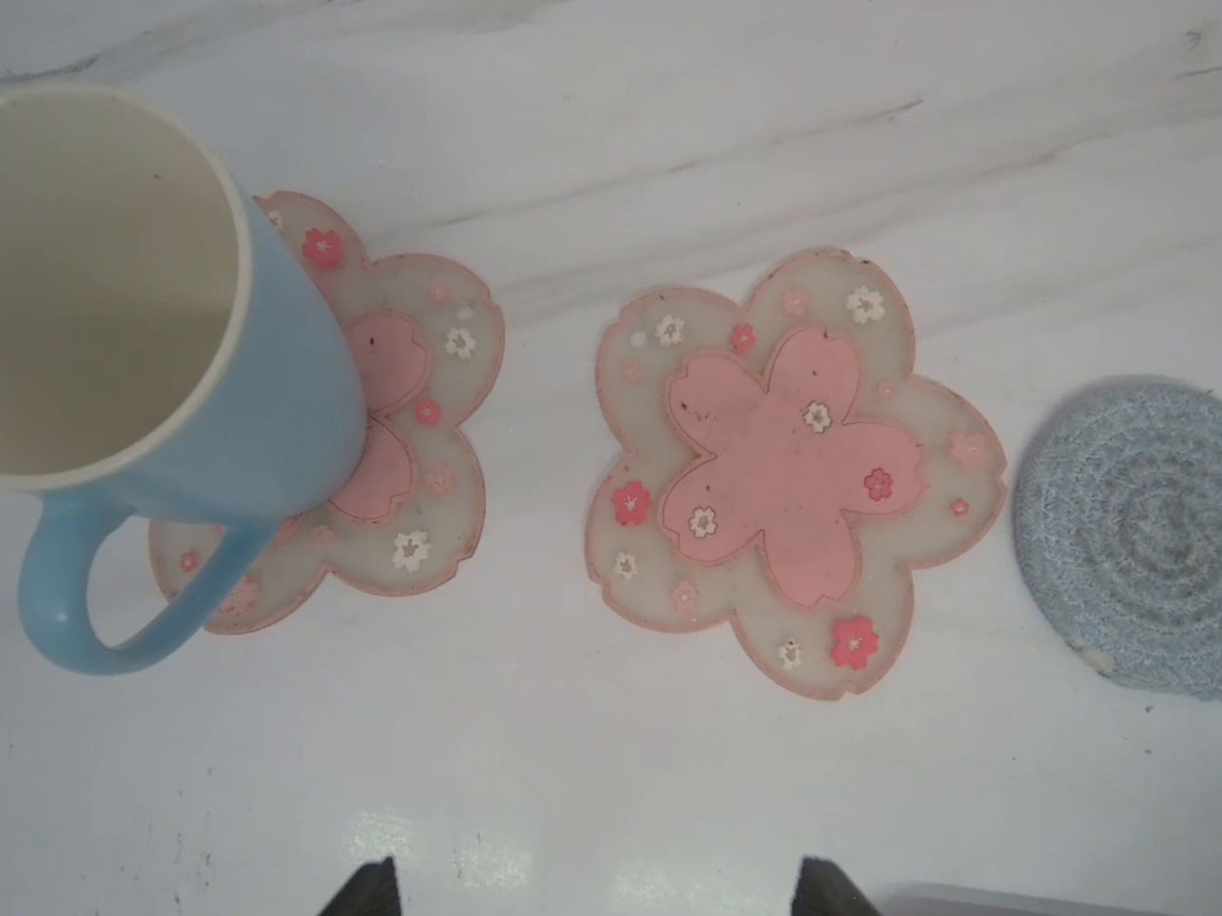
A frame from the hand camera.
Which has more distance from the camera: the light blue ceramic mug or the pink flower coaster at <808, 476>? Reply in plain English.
The pink flower coaster, I'd say.

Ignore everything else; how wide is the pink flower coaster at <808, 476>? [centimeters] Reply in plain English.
Around 14.9 centimetres across.

